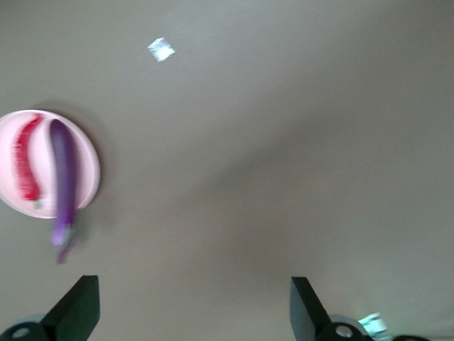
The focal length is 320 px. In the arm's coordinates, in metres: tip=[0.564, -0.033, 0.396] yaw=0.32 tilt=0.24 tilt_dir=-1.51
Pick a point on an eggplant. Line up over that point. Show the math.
Eggplant: at (62, 142)
Going straight down, the gripper lands at: (224, 122)
Offset right in the picture ≈ -0.266 m
Offset up in the picture ≈ -0.024 m
Picture right, in the arm's axes = (cos(yaw), sin(yaw)) = (cos(0.32), sin(0.32)) = (0.949, 0.315)
Picture up, in the arm's axes = (-sin(yaw), cos(yaw)) = (-0.315, 0.949)
Move = offset right × picture right + offset up × picture up = -0.266 × (0.949, 0.315) + (-0.024) × (-0.315, 0.949) = (-0.245, -0.107) m
New position = tip + move = (0.564, -0.033) + (-0.245, -0.107) = (0.319, -0.140) m
Length of the move = √((-0.245)² + (-0.107)²) = 0.267 m
Lined up already (within 0.02 m)? 0.267 ≥ 0.02, so no
